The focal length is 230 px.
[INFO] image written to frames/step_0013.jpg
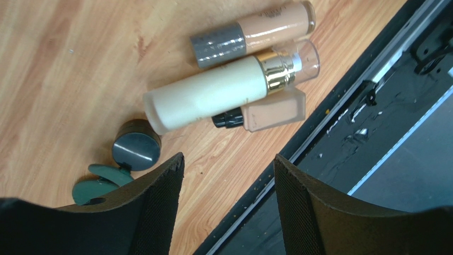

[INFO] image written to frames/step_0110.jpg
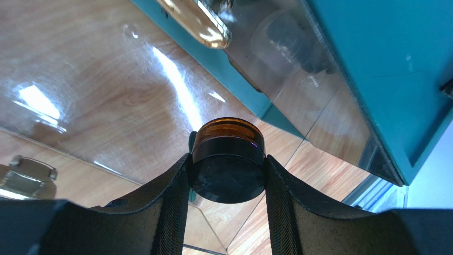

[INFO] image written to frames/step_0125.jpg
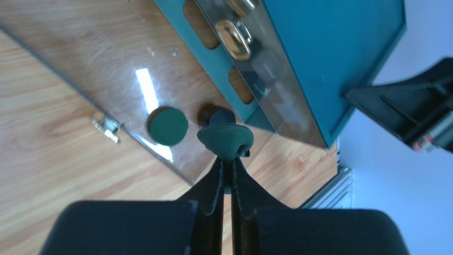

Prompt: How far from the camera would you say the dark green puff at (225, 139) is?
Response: 13.2 centimetres

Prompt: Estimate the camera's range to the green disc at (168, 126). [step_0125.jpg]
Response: 30.1 centimetres

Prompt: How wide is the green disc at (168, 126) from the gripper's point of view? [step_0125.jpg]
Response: 5.2 centimetres

